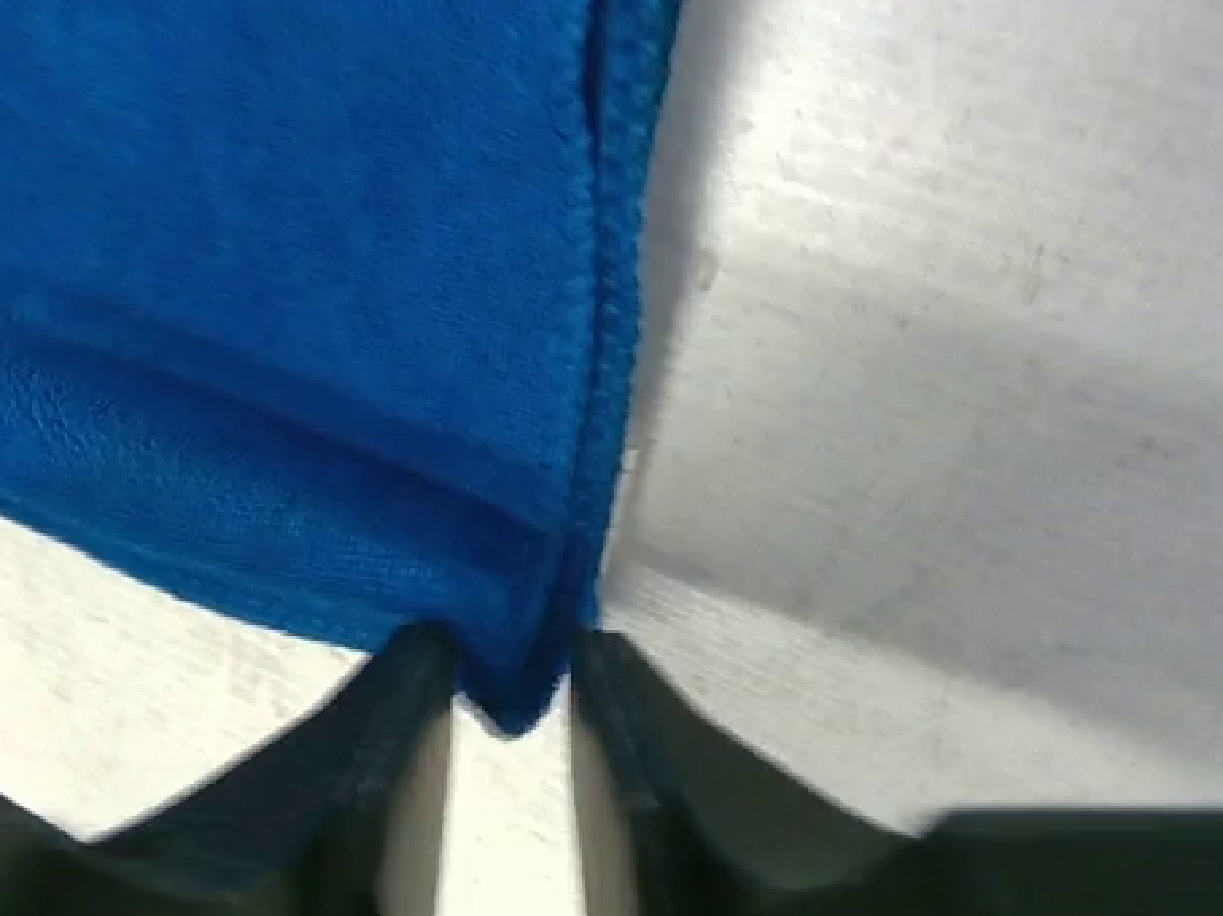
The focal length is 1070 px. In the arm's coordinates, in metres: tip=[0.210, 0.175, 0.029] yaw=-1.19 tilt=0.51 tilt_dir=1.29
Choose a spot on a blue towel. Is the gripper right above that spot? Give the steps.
Blue towel: at (179, 206)
Spot straight below the gripper: (501, 619)
Offset right in the picture ≈ -0.057 m
Offset up in the picture ≈ 0.049 m
Picture right, in the arm's axes = (cos(yaw), sin(yaw)) = (cos(-1.19), sin(-1.19)) = (0.372, -0.928)
Picture up, in the arm's axes = (-sin(yaw), cos(yaw)) = (0.928, 0.372)
Move = offset right × picture right + offset up × picture up = -0.057 × (0.372, -0.928) + 0.049 × (0.928, 0.372) = (0.024, 0.071) m
Goal = tip + move = (0.210, 0.175) + (0.024, 0.071) = (0.234, 0.246) m
Distance to move = √(0.024² + 0.071²) = 0.075 m
Lined up (within 0.02 m)? 0.075 ≥ 0.02, so no
